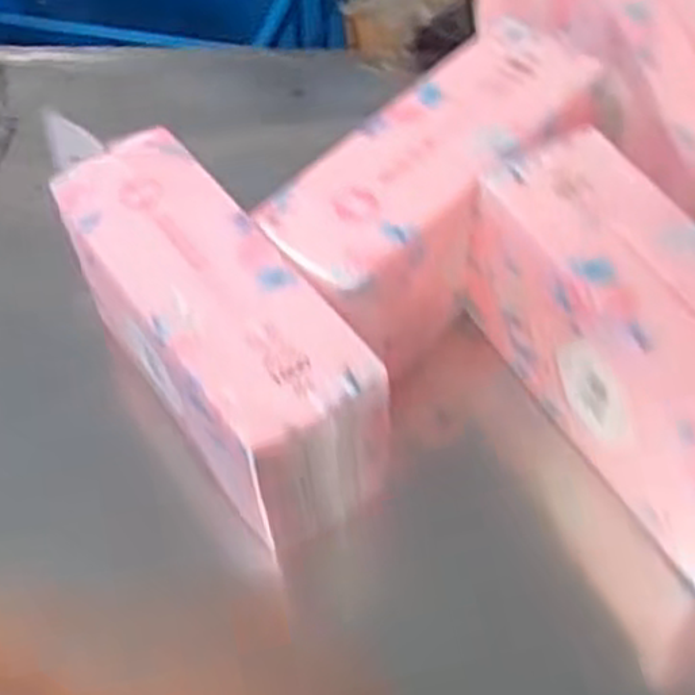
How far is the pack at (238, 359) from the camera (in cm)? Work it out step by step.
Edge pixels: (51, 111), (344, 522)
Real size ≈ 31.7 cm
Size in the image = √((344 - 51)² + (522 - 111)²) = 505 px
Focal length ≈ 990 px
Distance = focal length · real size / size in the image = 990 · 31.7 / 505 = 62.1 cm
